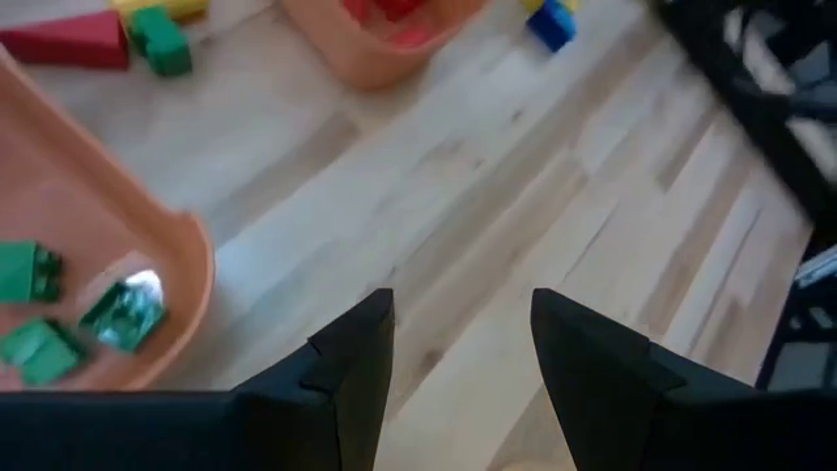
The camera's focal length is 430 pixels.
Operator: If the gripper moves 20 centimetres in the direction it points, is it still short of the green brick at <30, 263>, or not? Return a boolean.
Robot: false
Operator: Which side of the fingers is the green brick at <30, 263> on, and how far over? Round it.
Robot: 9 inches left
